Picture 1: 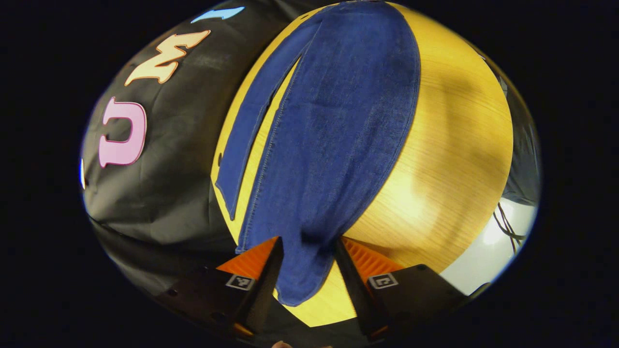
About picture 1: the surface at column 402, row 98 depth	101 mm
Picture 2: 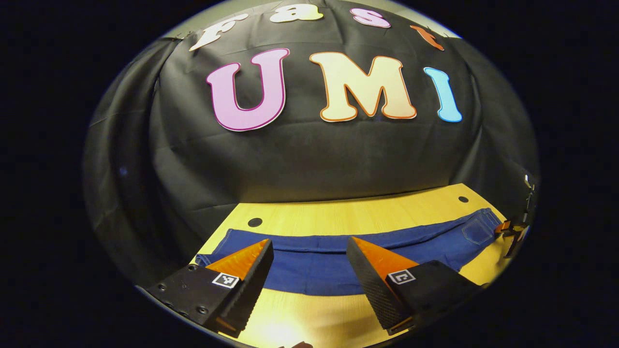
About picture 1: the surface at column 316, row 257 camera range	152 mm
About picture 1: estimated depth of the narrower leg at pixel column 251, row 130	292 mm
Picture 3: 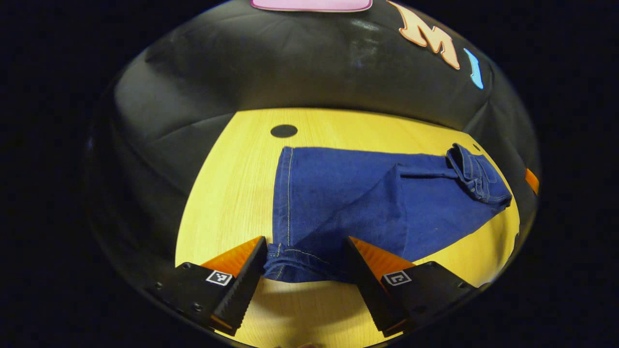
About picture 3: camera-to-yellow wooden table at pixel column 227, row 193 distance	182 mm
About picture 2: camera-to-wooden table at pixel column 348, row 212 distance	501 mm
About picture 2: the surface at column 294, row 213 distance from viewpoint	536 mm
